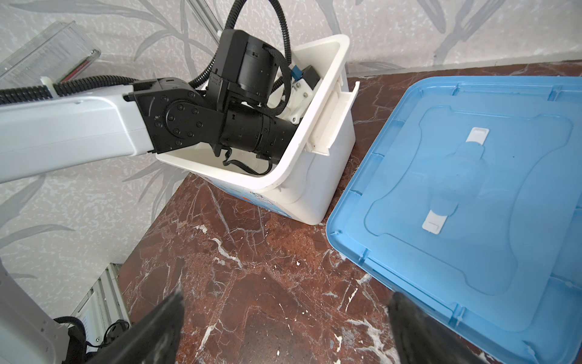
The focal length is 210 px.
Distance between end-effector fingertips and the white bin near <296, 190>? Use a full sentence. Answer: The straight-line distance between the gripper tips and the white bin near <296, 190> is 17.8 centimeters.
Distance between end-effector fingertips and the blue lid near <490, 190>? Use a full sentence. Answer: The straight-line distance between the gripper tips and the blue lid near <490, 190> is 30.7 centimeters.
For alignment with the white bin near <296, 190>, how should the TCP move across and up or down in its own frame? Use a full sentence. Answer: The in-plane displacement from the gripper axis to the white bin near <296, 190> amounts to 1.9 centimeters right and 4.0 centimeters down.
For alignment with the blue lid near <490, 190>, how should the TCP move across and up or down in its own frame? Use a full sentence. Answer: The alignment correction needed for the blue lid near <490, 190> in the gripper's own frame is 26.0 centimeters right and 3.4 centimeters down.
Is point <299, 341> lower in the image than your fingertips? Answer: Yes.
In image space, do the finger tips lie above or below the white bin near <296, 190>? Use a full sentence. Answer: The finger tips appear below the white bin near <296, 190> in the image.
